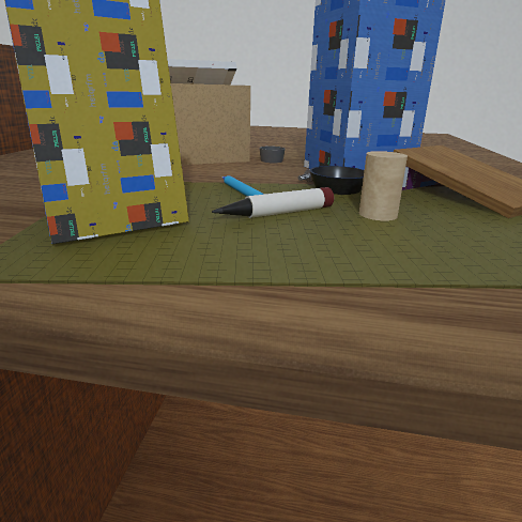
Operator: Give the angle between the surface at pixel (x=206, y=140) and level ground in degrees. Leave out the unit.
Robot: 90
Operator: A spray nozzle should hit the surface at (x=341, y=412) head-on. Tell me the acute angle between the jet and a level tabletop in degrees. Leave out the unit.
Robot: 0
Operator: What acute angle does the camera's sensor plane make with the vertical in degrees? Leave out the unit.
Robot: 25
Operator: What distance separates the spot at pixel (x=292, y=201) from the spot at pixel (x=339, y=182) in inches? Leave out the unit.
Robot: 3
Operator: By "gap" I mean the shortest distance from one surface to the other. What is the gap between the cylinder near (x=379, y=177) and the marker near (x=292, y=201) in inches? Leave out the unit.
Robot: 1
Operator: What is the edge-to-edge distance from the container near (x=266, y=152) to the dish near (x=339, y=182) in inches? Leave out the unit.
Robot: 5
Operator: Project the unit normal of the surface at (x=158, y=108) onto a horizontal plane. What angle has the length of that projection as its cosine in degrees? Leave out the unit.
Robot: 14
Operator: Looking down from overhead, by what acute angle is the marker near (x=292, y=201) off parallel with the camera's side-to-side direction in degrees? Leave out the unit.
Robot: 27
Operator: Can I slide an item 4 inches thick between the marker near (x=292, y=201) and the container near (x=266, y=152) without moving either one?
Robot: Yes
